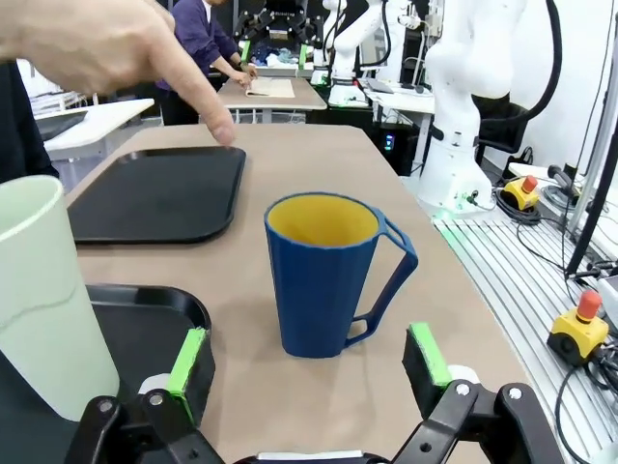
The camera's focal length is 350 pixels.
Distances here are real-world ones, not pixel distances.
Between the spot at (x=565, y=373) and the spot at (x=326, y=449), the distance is 43.2 cm.
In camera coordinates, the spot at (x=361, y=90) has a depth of 181.3 cm.
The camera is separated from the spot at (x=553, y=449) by 6.5 cm.
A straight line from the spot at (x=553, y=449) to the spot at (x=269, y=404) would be 20.6 cm long.
